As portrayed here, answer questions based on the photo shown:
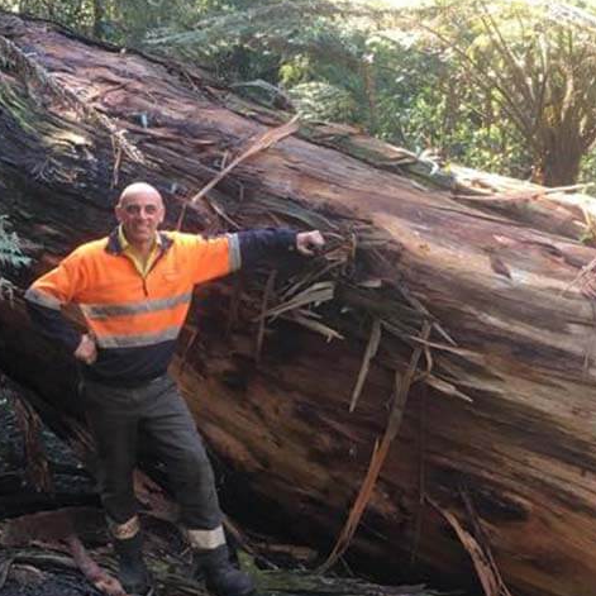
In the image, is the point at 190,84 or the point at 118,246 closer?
the point at 118,246

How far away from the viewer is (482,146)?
13010 millimetres

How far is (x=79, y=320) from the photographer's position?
181 inches

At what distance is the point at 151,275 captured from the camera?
4012 millimetres

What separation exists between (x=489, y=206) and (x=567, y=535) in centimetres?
162

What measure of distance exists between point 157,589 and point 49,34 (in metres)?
4.02

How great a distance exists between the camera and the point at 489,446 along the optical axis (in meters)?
4.16

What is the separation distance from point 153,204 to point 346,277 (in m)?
0.94

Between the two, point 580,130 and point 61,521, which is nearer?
point 61,521

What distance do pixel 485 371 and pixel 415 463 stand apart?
0.55 metres

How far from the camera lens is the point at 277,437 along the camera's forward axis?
4.56 metres

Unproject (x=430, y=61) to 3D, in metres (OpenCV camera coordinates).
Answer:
(1.49, -2.67, 10.86)

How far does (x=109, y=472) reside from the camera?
4.29m

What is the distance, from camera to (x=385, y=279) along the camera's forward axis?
4.24 meters

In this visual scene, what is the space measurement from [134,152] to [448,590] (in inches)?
100

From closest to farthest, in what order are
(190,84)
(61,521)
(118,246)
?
1. (118,246)
2. (61,521)
3. (190,84)

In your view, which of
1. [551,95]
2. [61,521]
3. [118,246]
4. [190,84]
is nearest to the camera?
[118,246]

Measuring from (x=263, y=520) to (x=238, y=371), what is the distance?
34.3 inches

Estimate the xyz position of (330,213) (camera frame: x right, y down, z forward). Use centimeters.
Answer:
(15, -40, 448)

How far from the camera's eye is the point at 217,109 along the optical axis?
210 inches

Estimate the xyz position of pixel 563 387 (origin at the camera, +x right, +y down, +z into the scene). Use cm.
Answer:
(109, 37, 401)

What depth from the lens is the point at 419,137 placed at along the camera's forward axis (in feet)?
43.4
